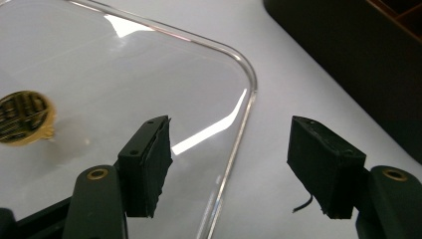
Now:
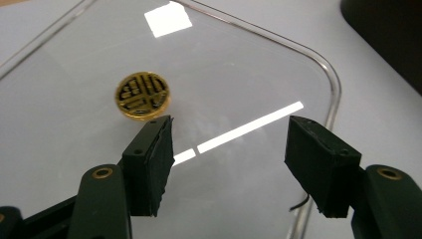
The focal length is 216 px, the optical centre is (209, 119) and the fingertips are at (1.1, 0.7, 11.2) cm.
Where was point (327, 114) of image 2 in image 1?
[244, 111]
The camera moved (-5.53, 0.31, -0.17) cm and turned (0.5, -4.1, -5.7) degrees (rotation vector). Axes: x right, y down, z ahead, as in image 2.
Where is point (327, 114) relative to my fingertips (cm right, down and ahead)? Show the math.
In image 1: (244, 111)
Lens distortion: small
Without the rotation = (244, 111) rotated by (-0.5, 4.1, 5.7) degrees = (261, 117)
Parallax in x = 261 - 327 = -66 px
Pixels from centre = 261 - 209 = 52 px
Depth = (focal length * move right - pixels from centre * move ahead) / parallax = (216 * (-5.53) - 52 * (-0.17)) / (-66) = (-1194.48 - (-8.84)) / (-66) = -1185.64 / (-66) = 18.0 cm
Right of the camera = (x - centre x) * depth / focal length = (327 - 209) * 18.0 / 216 = 9.8 cm
Down from the camera = (y - centre y) * depth / focal length = (114 - 119) * 18.0 / 216 = -0.4 cm
From the fingertips = (right, down, depth) - fingertips = (9.8, -0.4, 18.0) - (1.1, 0.7, 11.2) = (8.7, -1.1, 6.8) cm
Would closing now pinch that exact spot? no
